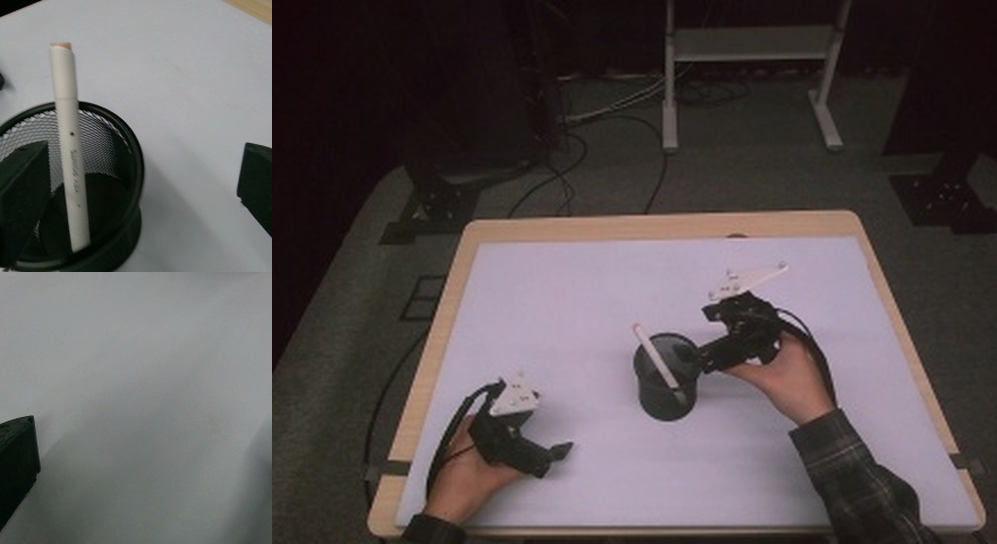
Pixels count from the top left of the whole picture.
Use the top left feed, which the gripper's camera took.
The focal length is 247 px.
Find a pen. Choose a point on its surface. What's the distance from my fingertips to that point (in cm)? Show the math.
Where the fingertips would meet: pixel (139, 150), depth ≈ 11.2 cm
Pen: pixel (68, 149), depth ≈ 13.8 cm
Forward = object depth − fingertip depth = 13.8 − 11.2 = 2.6 cm
Right of the fingertips ≈ -3.7 cm
Down from the fingertips ≈ 0.1 cm
Distance = √(forward² + right² + down²) = √(2.6² + (-3.7)² + 0.1²) = 4.5 cm
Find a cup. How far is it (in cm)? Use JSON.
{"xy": [107, 133], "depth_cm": 15.6}
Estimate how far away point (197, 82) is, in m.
0.276
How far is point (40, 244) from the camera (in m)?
0.189
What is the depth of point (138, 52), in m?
0.311
